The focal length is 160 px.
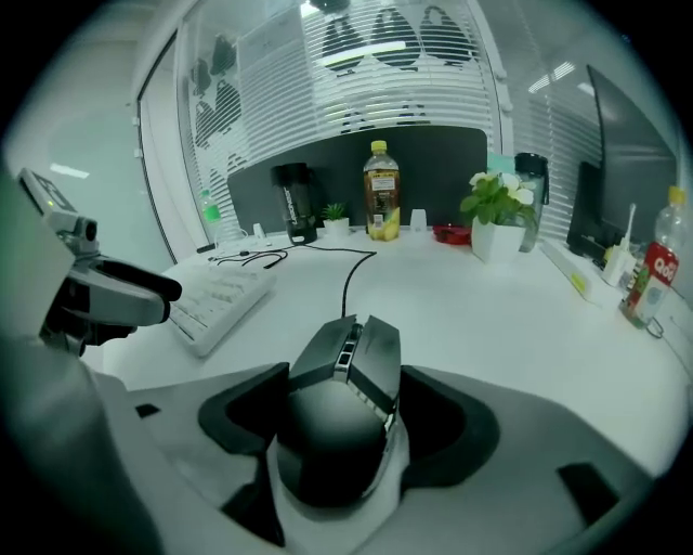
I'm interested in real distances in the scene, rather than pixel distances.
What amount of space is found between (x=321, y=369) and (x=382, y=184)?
31.4 cm

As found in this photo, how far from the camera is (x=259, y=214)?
0.505 metres

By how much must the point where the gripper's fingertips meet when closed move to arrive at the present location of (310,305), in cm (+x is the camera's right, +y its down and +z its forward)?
(-3.5, -2.7, 8.0)

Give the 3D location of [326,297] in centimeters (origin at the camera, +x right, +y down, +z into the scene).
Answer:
(-2.4, 1.8, 19.5)

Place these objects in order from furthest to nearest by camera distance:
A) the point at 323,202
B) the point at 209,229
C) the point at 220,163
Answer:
the point at 209,229 > the point at 220,163 > the point at 323,202

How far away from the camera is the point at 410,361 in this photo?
11.1 cm

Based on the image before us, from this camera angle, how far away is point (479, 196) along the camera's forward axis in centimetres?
17.9

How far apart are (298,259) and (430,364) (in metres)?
0.283

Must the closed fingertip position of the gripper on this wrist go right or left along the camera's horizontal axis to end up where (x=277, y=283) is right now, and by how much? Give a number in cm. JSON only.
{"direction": "left", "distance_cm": 9.9}

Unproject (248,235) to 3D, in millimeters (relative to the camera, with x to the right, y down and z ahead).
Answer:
(-385, -186, 573)

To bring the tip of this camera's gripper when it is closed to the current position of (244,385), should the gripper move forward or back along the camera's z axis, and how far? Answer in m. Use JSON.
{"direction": "back", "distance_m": 0.041}

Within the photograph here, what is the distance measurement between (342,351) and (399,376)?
0.123 feet

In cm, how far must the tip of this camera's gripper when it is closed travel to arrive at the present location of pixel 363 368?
2.5

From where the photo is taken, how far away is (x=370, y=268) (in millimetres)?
246

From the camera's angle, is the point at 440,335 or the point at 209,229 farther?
the point at 209,229

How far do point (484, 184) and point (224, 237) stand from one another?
0.801m

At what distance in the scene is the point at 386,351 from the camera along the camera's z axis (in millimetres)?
101

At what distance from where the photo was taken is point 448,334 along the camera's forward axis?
0.412ft

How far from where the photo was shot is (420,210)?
35.3cm

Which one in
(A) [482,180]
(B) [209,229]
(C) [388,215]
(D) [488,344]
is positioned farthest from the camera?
(B) [209,229]

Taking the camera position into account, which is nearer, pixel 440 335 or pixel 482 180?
pixel 440 335

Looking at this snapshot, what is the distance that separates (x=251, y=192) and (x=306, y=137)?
0.828ft

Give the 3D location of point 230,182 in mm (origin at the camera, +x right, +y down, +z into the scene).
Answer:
(-425, -367, 467)

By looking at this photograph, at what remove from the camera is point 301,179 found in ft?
1.073

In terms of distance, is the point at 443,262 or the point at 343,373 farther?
the point at 443,262

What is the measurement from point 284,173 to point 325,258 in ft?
0.704

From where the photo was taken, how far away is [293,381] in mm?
90
